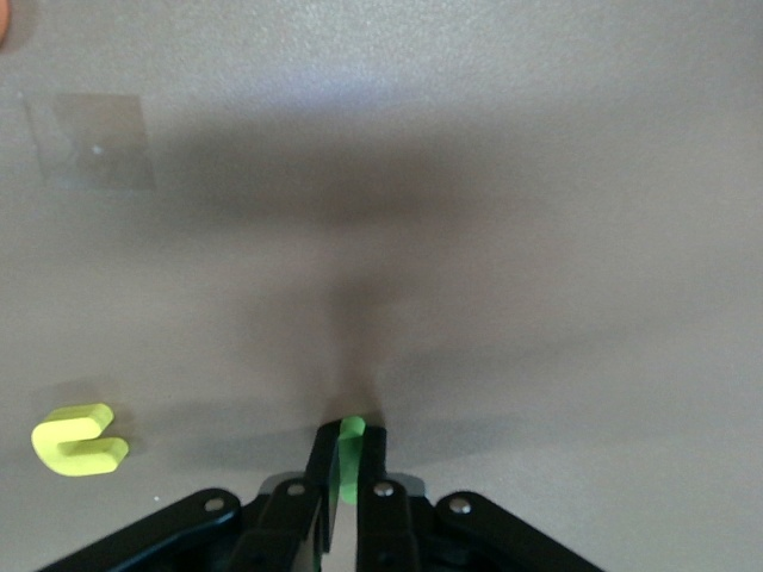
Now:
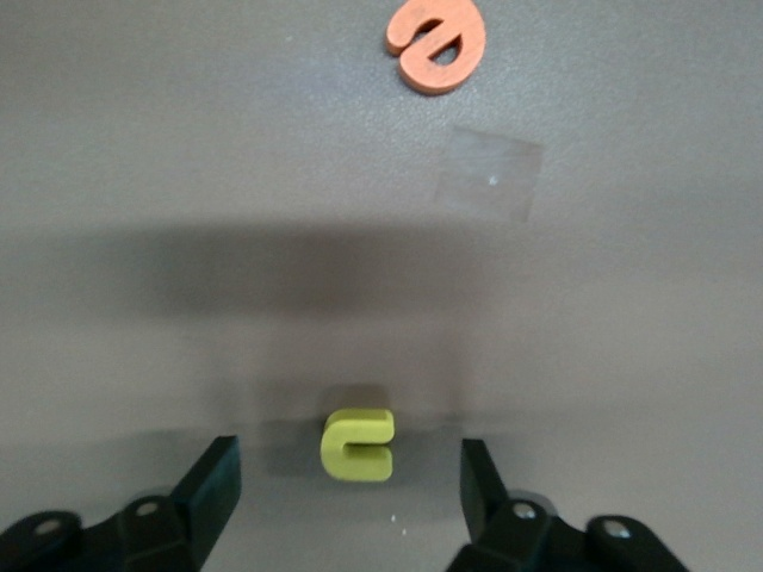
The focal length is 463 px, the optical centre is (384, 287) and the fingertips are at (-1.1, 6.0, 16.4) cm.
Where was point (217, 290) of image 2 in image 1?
out of view
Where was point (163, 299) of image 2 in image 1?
out of view
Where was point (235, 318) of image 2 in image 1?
out of view
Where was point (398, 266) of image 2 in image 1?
[40, 261]
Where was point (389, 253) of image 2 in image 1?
[23, 249]
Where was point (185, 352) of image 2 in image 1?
out of view
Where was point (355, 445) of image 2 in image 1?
[76, 442]
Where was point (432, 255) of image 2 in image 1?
[70, 243]
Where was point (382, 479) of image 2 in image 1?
[111, 471]
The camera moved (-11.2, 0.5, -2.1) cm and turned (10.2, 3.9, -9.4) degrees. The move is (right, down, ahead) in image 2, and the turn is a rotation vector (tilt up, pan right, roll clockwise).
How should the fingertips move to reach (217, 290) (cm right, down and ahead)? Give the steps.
In image 1: out of view, so can't triangulate
Depth by eye ≈ 14.8 cm
Right of the camera = (x - centre x) · depth / focal length = (217 - 384) · 14.8 / 463 = -5.3 cm
Down from the camera = (y - centre y) · depth / focal length = (290 - 287) · 14.8 / 463 = 0.1 cm
Offset = (right, down, depth) - fingertips = (-5.3, 0.1, 14.8) - (-1.1, 6.0, 16.4) = (-4.2, -5.9, -1.6) cm
Between the fingers? no
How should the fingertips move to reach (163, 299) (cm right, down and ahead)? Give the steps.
In image 1: out of view, so can't triangulate
Depth by eye ≈ 14.8 cm
Right of the camera = (x - centre x) · depth / focal length = (163 - 384) · 14.8 / 463 = -7.1 cm
Down from the camera = (y - centre y) · depth / focal length = (299 - 287) · 14.8 / 463 = 0.4 cm
Offset = (right, down, depth) - fingertips = (-7.1, 0.4, 14.8) - (-1.1, 6.0, 16.4) = (-6.0, -5.6, -1.6) cm
Between the fingers? no
